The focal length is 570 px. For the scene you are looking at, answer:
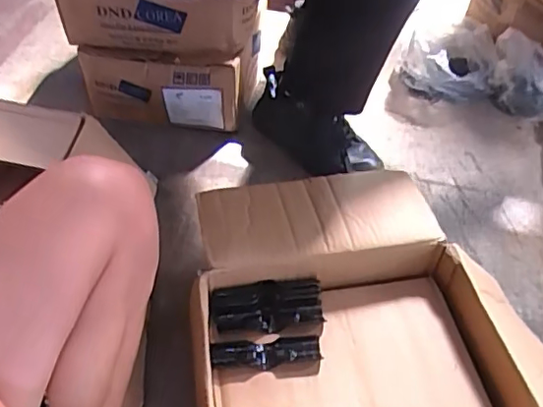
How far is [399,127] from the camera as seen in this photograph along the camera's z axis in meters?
1.076

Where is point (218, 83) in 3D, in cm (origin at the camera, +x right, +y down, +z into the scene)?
(-8.8, -20.2, 96.0)

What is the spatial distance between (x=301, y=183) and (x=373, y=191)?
9.8 cm

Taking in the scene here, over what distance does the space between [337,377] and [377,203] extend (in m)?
0.240

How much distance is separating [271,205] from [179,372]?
25.6 centimetres

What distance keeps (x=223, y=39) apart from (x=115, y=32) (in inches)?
7.00

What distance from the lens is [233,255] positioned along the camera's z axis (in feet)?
2.230

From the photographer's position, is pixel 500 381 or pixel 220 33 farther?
pixel 220 33

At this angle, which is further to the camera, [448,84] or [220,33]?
[448,84]

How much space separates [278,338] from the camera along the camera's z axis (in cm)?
66.8

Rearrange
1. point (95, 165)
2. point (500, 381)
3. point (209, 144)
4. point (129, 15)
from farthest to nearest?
point (209, 144)
point (129, 15)
point (500, 381)
point (95, 165)

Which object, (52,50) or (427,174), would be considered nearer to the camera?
(427,174)

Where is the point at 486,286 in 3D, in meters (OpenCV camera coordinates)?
(0.265, 0.103, 0.706)

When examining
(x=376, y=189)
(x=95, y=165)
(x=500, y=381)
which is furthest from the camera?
(x=376, y=189)

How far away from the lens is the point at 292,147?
101.5 cm

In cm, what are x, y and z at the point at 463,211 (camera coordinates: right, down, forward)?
(31.6, 1.4, 93.9)

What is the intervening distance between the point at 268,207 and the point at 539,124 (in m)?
0.626

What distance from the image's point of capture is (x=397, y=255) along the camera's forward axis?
0.717m

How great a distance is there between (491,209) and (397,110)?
28.6 centimetres

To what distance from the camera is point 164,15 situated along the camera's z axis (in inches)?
35.71

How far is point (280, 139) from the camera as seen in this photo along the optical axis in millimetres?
1022

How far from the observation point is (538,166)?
1.005m

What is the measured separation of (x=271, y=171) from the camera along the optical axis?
39.92 inches
